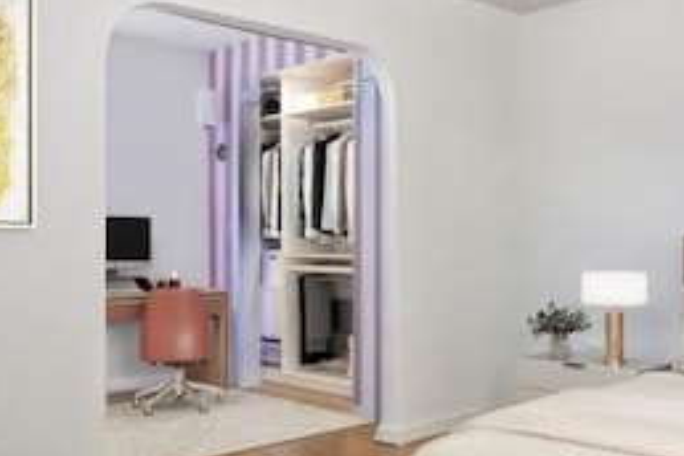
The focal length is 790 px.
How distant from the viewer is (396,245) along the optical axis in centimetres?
439

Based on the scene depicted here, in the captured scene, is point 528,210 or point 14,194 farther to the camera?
point 528,210

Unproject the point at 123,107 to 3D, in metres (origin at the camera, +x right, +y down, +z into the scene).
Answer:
(-1.62, -0.92, 6.35)

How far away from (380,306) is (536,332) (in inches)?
37.3

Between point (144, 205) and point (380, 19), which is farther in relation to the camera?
point (144, 205)

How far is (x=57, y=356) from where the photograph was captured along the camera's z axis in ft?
10.7

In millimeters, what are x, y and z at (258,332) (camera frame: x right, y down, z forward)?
(-636, 854, 6562)

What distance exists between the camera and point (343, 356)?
20.8ft

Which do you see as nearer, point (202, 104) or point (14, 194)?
point (14, 194)

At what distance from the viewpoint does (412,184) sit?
4.47 metres

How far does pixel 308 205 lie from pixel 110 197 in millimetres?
1553

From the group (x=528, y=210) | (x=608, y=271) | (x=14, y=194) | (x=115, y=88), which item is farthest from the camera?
(x=115, y=88)

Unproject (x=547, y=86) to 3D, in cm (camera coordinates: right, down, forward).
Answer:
(131, -90, 486)

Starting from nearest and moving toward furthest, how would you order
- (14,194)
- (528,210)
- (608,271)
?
1. (14,194)
2. (608,271)
3. (528,210)

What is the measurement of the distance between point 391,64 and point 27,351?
2.33 meters

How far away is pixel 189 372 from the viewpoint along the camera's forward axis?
626cm

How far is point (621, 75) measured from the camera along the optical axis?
14.5 feet

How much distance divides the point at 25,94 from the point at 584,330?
120 inches

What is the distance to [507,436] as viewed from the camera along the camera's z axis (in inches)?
94.3

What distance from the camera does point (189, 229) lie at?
264 inches

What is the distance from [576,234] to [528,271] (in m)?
0.45

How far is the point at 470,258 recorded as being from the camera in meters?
4.75

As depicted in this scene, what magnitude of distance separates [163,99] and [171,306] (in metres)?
2.00
